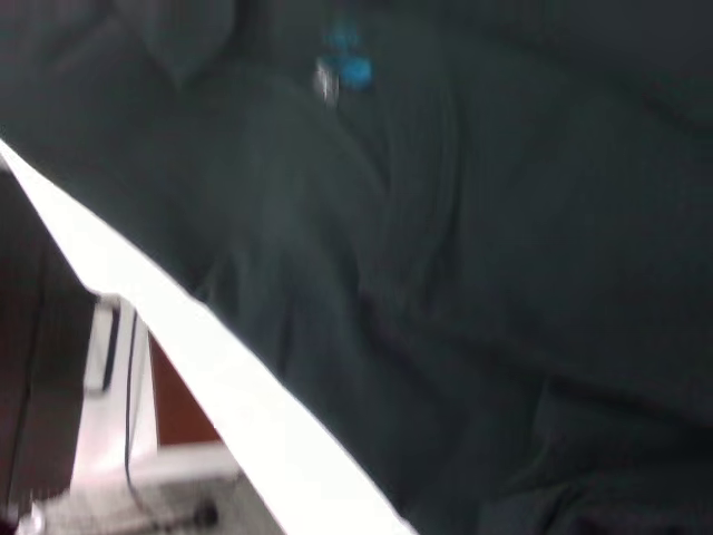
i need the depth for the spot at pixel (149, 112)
0.437 m.
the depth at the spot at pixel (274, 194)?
0.350 m.
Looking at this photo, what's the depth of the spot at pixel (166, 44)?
0.426 m.
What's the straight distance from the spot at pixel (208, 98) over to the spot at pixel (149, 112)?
0.058 m.
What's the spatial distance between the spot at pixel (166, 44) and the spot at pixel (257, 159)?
0.122 m.
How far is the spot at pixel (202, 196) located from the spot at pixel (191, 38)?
0.099 m.
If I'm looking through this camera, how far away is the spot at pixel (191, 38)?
0.410 m.
